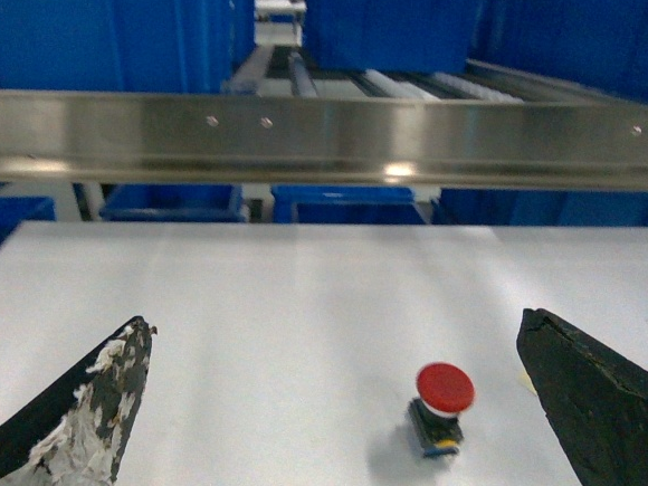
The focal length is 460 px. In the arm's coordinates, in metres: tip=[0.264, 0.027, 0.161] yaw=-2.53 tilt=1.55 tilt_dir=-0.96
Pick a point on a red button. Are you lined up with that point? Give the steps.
Red button: pixel (441, 402)
Where the gripper would land if lowered straight down: below the image
Offset right in the image ≈ 0.086 m
Offset up in the image ≈ 0.114 m
Image right, in the arm's axes = (cos(yaw), sin(yaw)) = (cos(-2.53), sin(-2.53)) = (-0.819, -0.574)
Image up, in the arm's axes = (-sin(yaw), cos(yaw)) = (0.574, -0.819)
Move = offset right × image right + offset up × image up = 0.086 × (-0.819, -0.574) + 0.114 × (0.574, -0.819) = (-0.005, -0.143) m
New position = tip + move = (0.264, 0.027) + (-0.005, -0.143) = (0.259, -0.116) m
Distance to move = √((-0.005)² + (-0.143)²) = 0.143 m
Lined up (within 0.02 m)? 0.143 ≥ 0.02, so no
